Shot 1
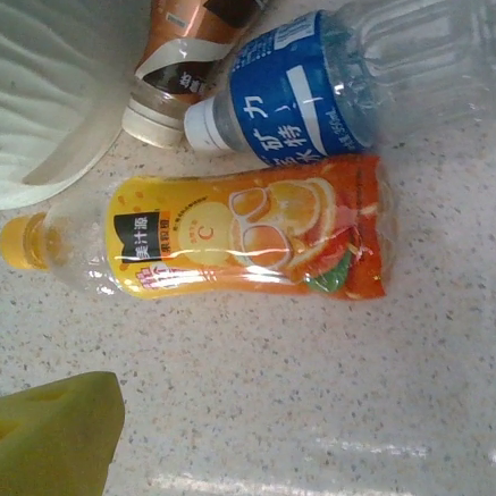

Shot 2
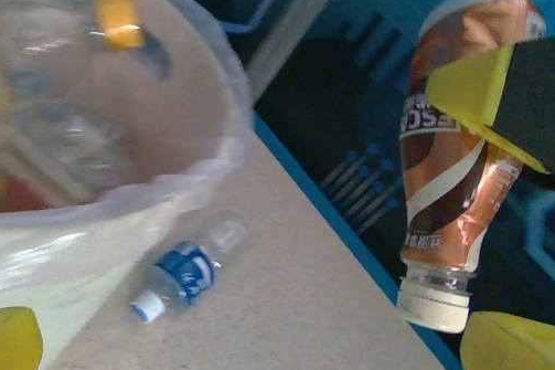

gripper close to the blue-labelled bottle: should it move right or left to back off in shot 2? right
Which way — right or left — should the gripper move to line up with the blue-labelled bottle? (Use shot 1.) right
